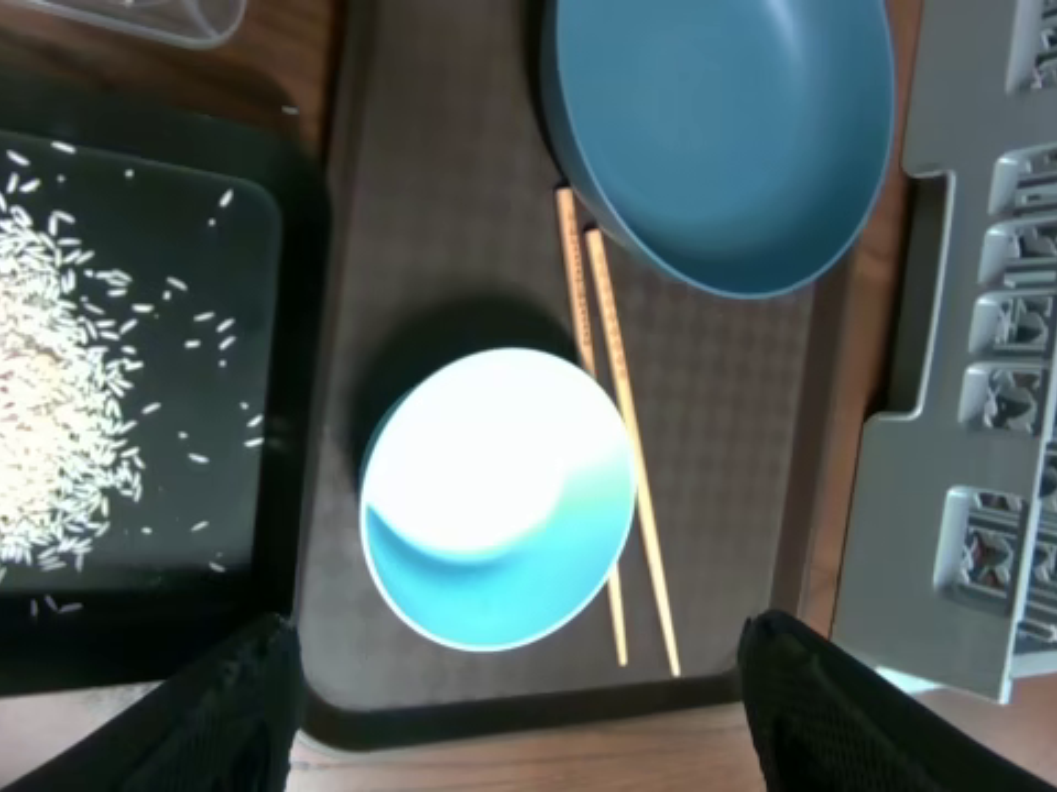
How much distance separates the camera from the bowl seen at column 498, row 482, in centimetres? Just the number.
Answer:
32.7
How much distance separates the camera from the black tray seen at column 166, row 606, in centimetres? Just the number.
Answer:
27.0
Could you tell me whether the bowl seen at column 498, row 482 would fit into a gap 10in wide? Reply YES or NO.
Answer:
YES
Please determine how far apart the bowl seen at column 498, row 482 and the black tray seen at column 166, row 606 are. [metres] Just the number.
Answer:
0.143
